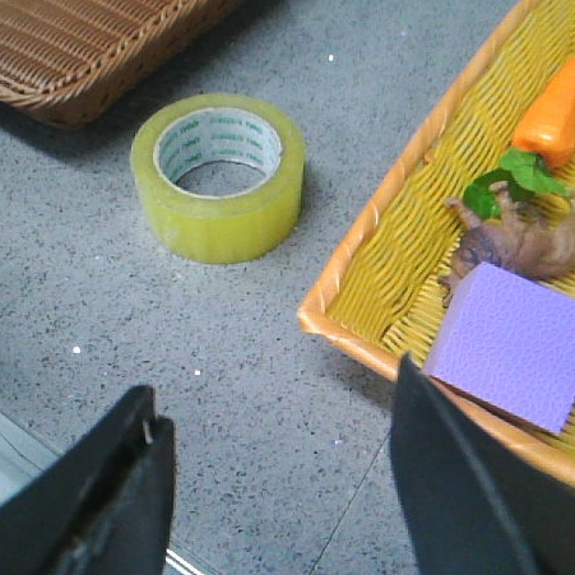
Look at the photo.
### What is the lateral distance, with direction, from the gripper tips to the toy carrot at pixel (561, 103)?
Right: 19.5 cm.

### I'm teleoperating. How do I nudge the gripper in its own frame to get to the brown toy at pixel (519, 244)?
Right: 14.1 cm; down: 5.1 cm; forward: 24.6 cm.

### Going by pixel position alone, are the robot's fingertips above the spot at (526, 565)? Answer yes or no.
Yes.

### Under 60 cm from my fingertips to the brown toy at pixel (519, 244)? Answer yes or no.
Yes.

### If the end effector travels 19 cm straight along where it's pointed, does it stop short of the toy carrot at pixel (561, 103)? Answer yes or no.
Yes.

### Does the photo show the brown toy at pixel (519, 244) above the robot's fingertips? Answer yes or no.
Yes.

